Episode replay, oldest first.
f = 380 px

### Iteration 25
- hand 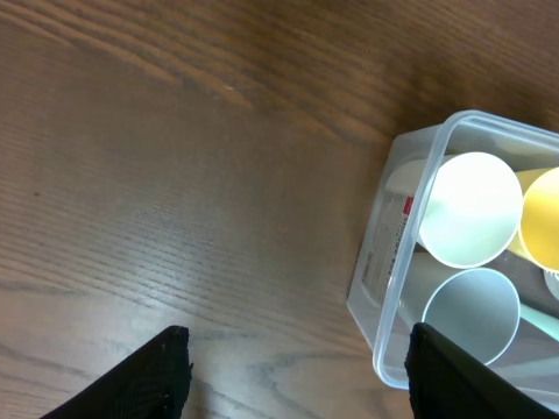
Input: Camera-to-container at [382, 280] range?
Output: 258 mm
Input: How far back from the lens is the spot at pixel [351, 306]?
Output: 335 mm
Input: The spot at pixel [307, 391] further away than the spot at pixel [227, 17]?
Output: yes

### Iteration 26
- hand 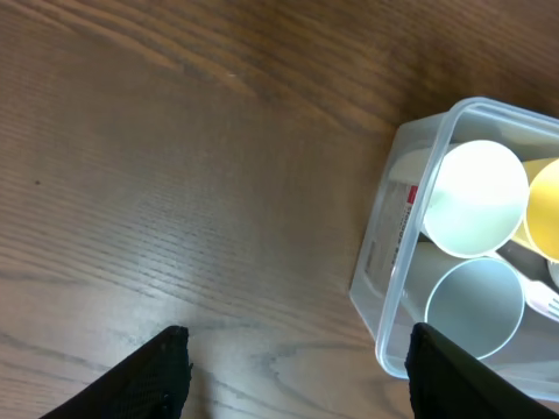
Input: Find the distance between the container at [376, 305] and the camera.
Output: 263 mm
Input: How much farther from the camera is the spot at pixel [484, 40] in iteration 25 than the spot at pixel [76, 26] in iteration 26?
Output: 48 mm

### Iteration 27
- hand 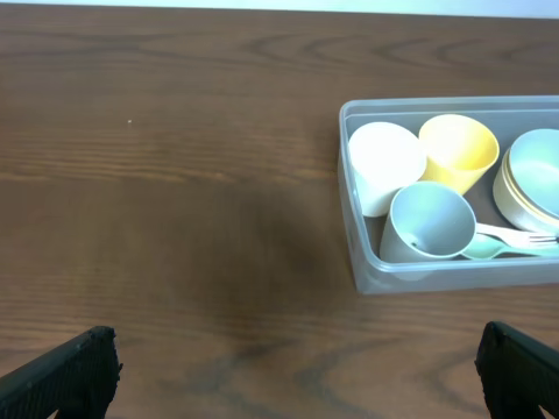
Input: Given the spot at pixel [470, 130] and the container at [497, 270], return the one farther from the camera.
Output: the spot at pixel [470, 130]
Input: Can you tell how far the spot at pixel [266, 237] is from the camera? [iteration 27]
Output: 413 mm
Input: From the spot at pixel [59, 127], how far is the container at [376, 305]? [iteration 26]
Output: 265 mm

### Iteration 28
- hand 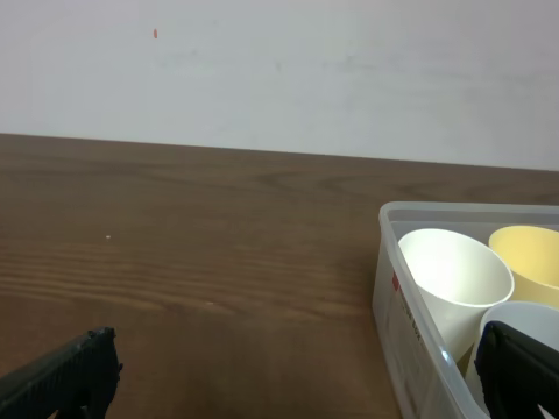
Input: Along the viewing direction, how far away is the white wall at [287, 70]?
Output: 535 mm
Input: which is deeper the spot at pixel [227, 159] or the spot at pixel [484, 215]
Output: the spot at pixel [227, 159]
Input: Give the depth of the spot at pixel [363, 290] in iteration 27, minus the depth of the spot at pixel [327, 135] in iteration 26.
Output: 61 mm
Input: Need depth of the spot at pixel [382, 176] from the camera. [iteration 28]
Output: 557 mm
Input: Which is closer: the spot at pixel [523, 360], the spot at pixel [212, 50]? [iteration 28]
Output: the spot at pixel [523, 360]
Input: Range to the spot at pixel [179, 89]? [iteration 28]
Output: 564 mm
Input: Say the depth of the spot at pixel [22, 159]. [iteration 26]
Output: 284 mm
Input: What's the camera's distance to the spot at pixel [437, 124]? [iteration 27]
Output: 387 mm
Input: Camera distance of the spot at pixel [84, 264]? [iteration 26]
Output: 303 mm
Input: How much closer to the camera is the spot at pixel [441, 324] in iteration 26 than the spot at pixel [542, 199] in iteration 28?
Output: 237 mm
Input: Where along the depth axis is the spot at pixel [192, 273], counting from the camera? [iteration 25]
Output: 316 mm
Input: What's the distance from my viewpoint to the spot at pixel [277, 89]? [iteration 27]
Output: 530 mm
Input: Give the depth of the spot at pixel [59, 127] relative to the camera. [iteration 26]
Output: 283 mm
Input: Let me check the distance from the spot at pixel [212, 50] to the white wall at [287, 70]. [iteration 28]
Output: 109 mm
